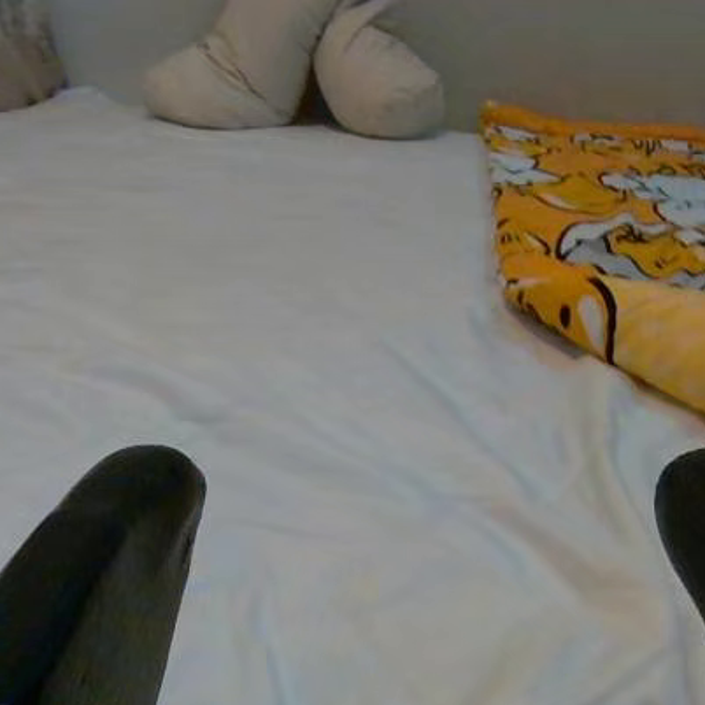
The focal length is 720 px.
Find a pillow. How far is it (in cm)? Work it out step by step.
Position in the image: (381, 88)
Edge pixels: (329, 108), (413, 54)
Apparent span = √((413 − 329)² + (108 − 54)²) = 100 px
Physical span ≈ 15.3 cm
Depth = focal length × physical span ÷ apparent span = 720 × 15.3 ÷ 100 = 110.2 cm
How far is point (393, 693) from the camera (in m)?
0.264
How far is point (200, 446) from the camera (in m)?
0.388
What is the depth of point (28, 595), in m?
0.064
